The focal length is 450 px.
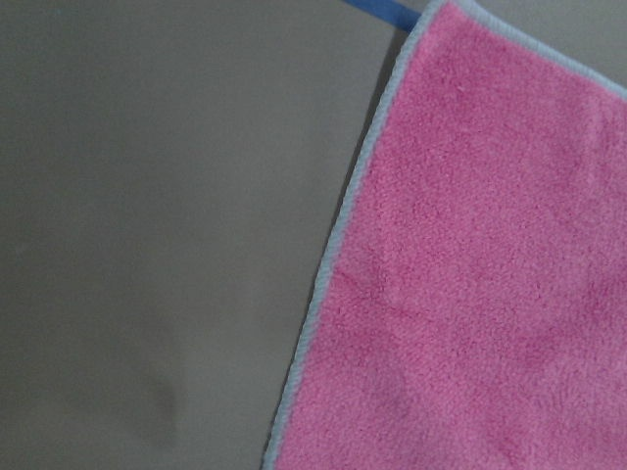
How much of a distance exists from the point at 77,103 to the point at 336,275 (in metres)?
0.11

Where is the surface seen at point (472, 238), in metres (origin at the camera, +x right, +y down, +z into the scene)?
(0.067, 0.001, 0.190)

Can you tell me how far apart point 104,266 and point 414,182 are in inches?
4.83

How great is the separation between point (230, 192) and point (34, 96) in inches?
2.92

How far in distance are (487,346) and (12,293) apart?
182 millimetres

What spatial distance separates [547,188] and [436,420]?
0.363 ft

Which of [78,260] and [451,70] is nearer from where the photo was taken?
[78,260]

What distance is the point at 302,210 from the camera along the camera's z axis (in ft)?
0.58

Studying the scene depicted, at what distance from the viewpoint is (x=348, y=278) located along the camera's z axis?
180 millimetres

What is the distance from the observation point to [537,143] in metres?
0.20

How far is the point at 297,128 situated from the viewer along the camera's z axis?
17.8 cm

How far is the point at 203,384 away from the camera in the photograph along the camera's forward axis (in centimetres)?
17.0

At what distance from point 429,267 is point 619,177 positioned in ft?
0.34

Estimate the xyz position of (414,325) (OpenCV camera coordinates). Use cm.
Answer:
(4.1, 3.6, 18.5)

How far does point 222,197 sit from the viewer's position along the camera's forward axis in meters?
0.17

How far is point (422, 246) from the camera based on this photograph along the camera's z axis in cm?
18.5

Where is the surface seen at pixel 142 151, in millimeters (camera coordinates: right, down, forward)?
(-62, -31, 165)

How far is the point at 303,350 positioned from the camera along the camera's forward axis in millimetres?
177

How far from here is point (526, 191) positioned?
0.20 m

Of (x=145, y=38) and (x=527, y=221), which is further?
(x=527, y=221)

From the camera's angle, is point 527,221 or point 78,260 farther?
point 527,221
